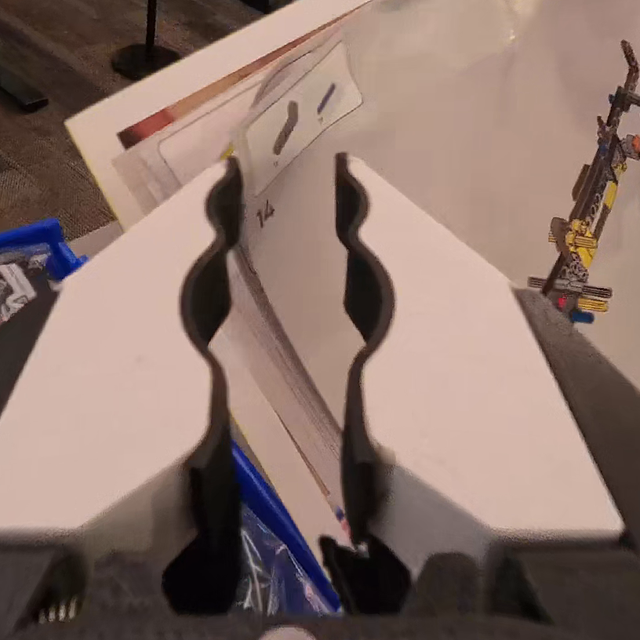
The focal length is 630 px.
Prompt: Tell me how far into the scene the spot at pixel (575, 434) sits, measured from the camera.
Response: Approximately 7.7 cm.

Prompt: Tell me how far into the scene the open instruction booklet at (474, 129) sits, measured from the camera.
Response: Approximately 19.1 cm.

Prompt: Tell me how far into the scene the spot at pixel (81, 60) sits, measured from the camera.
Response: Approximately 197.5 cm.

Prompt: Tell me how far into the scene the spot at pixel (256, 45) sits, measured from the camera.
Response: Approximately 17.3 cm.

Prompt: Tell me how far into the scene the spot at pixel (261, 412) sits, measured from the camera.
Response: Approximately 18.5 cm.

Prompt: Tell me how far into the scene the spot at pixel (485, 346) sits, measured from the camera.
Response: Approximately 8.7 cm.

